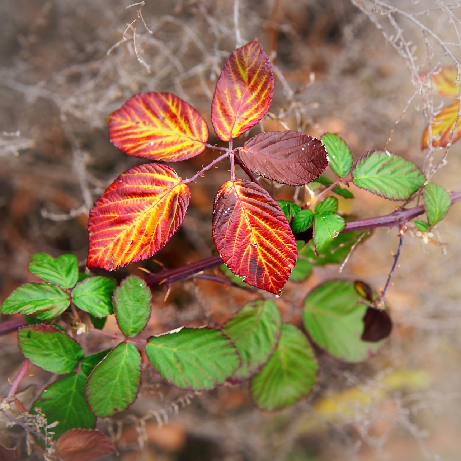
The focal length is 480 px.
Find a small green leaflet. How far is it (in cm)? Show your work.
Pixel: (194, 357)
Opposite edges: (145, 352), (238, 362)
Apparent size = sqrt((238 - 145)^2 + (362 - 352)^2) = 94 px
True size: about 4.2 cm
Depth = focal length * true size / apparent size = 480 * 4.2 / 94 = 21.4 cm
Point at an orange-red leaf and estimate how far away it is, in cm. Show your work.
Pixel: (252, 235)
Opposite edges: (227, 181), (279, 291)
Apparent size = sqrt((279 - 227)^2 + (291 - 181)^2) = 122 px
True size: about 4.8 cm
Depth = focal length * true size / apparent size = 480 * 4.8 / 122 = 18.9 cm
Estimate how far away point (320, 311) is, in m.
0.281
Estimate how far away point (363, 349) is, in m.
0.276
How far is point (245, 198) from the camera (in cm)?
19.4
